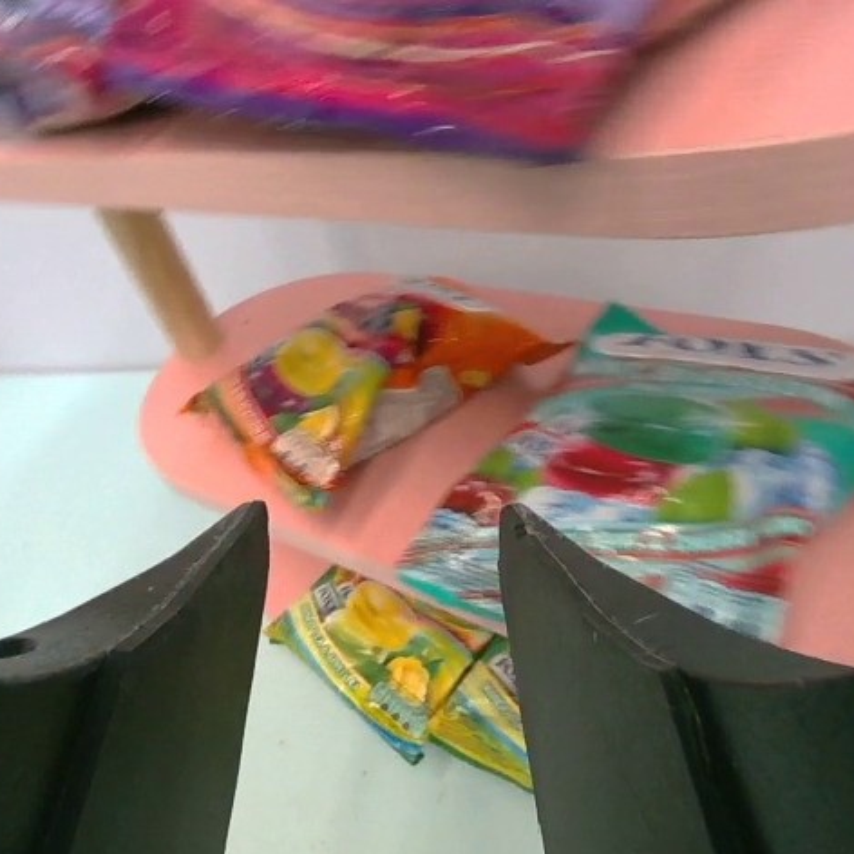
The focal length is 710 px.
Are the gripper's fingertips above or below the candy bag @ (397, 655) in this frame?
above
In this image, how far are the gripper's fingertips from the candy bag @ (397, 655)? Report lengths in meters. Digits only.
0.273
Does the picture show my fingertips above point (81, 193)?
no
